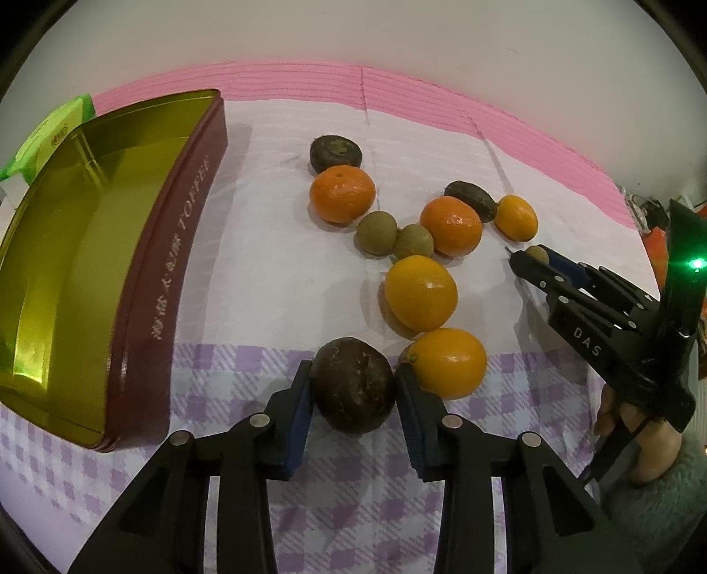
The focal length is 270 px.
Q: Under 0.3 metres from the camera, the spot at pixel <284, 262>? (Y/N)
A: Y
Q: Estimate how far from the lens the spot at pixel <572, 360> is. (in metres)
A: 0.165
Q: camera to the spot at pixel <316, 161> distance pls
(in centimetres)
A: 16.8
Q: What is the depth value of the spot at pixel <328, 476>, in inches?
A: 4.2
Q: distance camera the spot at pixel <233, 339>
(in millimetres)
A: 125
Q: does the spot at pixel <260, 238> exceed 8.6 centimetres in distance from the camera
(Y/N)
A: Y
